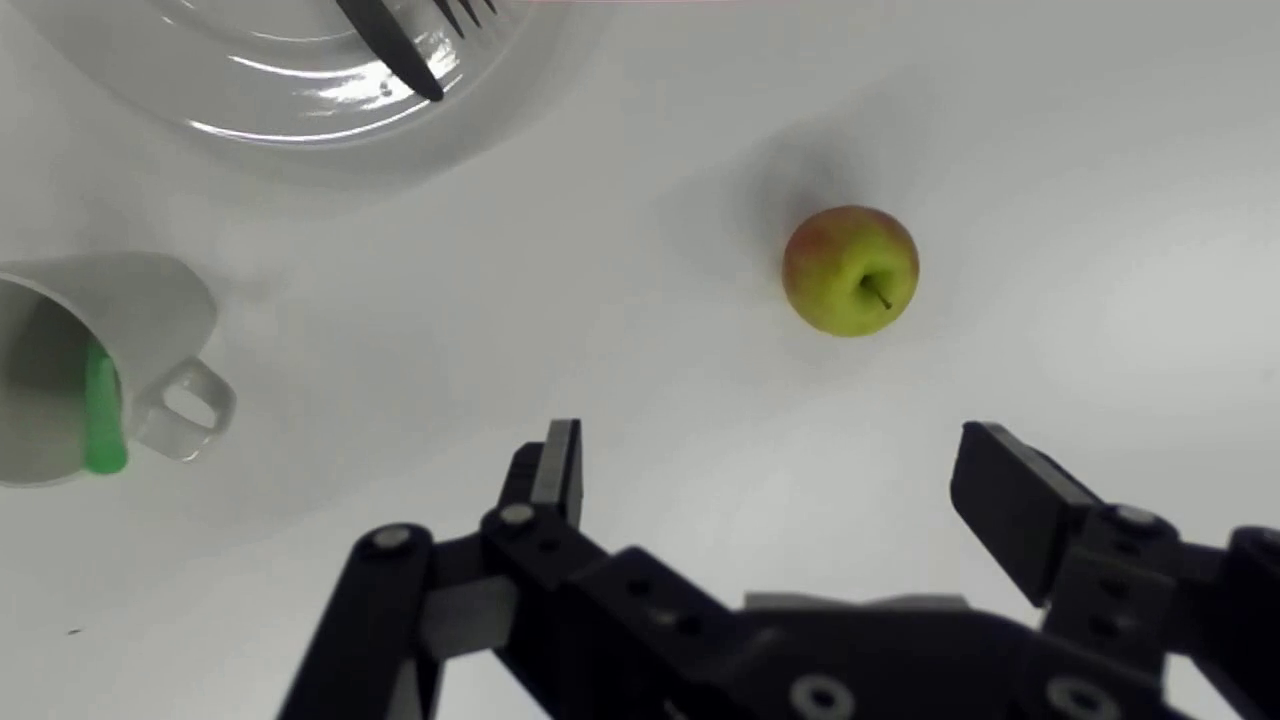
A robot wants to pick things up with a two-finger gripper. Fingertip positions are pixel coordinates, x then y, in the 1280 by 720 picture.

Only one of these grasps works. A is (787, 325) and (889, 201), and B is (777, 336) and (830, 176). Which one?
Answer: A

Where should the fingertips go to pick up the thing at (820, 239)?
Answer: [[798, 340], [885, 190]]

